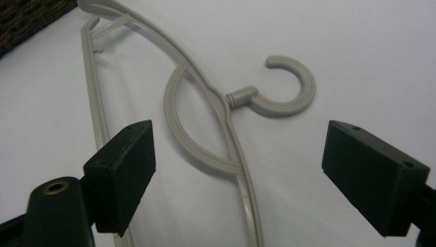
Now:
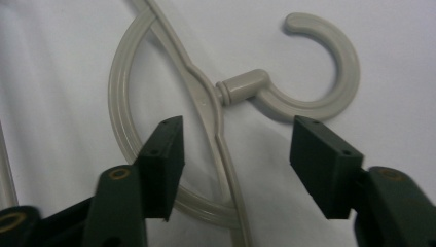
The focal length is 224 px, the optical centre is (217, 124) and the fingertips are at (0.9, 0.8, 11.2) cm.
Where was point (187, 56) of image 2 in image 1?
[208, 83]
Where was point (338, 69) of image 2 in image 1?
[302, 84]
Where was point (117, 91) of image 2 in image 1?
[169, 104]
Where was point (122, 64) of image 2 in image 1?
[170, 90]
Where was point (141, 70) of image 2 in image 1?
[180, 94]
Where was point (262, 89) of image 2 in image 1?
[253, 96]
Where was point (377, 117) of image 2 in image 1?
[332, 109]
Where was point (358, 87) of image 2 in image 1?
[315, 93]
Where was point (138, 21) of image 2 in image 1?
[179, 67]
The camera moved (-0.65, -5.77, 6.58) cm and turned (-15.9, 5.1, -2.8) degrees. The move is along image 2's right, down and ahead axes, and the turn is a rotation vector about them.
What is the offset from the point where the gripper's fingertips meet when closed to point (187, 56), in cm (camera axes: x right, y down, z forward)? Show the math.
In image 1: (208, 83)
Lens distortion: small
Corrected for the turn = (208, 83) rotated by (15.9, -5.1, 2.8) degrees = (190, 12)
Parallax in y = 12 - 56 = -44 px
Pixels from centre = 12 - 124 = -112 px
Depth = (focal length * move down - pixels from centre * move ahead) / parallax = (224 * (-5.77) - (-112) * 6.58) / (-44) = (-1292.48 - (-736.96)) / (-44) = -555.52 / (-44) = 12.6 cm
Right of the camera = (x - centre x) * depth / focal length = (187 - 217) * 12.6 / 224 = -1.7 cm
Down from the camera = (y - centre y) * depth / focal length = (56 - 124) * 12.6 / 224 = -3.8 cm
From the fingertips = (right, down, depth) - fingertips = (-1.7, -3.8, 12.6) - (0.9, 0.8, 11.2) = (-2.6, -4.6, 1.4) cm
Between the fingers? no
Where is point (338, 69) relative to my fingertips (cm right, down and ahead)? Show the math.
In image 1: (302, 84)
Lens distortion: small
Corrected for the turn = (302, 84) rotated by (15.9, -5.1, 2.8) degrees = (290, 21)
Parallax in x = 290 - 338 = -48 px
Pixels from centre = 290 - 217 = 73 px
Depth = (focal length * move right - pixels from centre * move ahead) / parallax = (224 * (-0.65) - 73 * 6.58) / (-48) = (-145.6 - 480.34) / (-48) = -625.94 / (-48) = 13.0 cm
Right of the camera = (x - centre x) * depth / focal length = (338 - 217) * 13.0 / 224 = 7.0 cm
Down from the camera = (y - centre y) * depth / focal length = (69 - 124) * 13.0 / 224 = -3.2 cm
From the fingertips = (right, down, depth) - fingertips = (7.0, -3.2, 13.0) - (0.9, 0.8, 11.2) = (6.1, -4.0, 1.8) cm
Between the fingers? no
